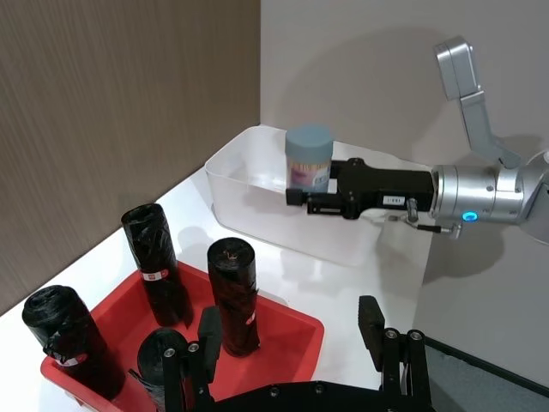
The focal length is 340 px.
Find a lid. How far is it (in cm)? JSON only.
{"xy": [310, 142], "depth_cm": 33.6}
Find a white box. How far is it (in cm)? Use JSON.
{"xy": [246, 171], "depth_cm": 68.9}
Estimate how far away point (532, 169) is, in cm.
31.1
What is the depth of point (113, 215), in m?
0.578
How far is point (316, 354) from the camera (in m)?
0.344
